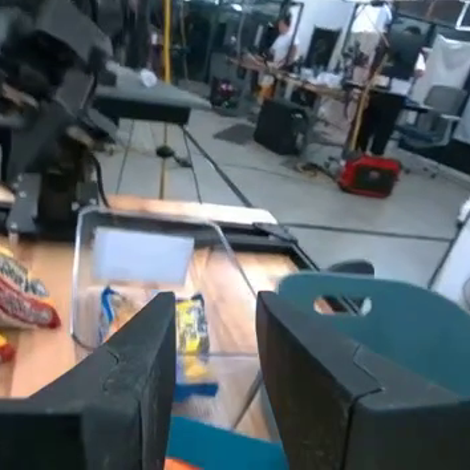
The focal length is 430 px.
If a gripper meant to grasp the rightmost of the blue-and-yellow noodle packet seen at column 197, row 383 or the orange Maruchan noodle packet seen at column 7, row 292 in the image slipped onto the other one, which did it end up grasping?
Answer: the orange Maruchan noodle packet
If this photo were rotated 180 degrees, which would then sit nearer the top edge, the orange Maruchan noodle packet seen at column 7, row 292 or the blue-and-yellow noodle packet seen at column 197, row 383?
Answer: the blue-and-yellow noodle packet
In OpenGL-style texture coordinates with v = 0 at the bottom of the image, which has the greater v, the blue-and-yellow noodle packet seen at column 197, row 383 or the orange Maruchan noodle packet seen at column 7, row 292?
Answer: the orange Maruchan noodle packet
Does moving the small teal bin seen at column 414, row 329 to the image centre require increasing its x-coordinate?
Answer: no
A sideways reach starts at the blue-and-yellow noodle packet seen at column 197, row 383 and ends at the orange Maruchan noodle packet seen at column 7, row 292. Which image direction is that, left or right?
Answer: left
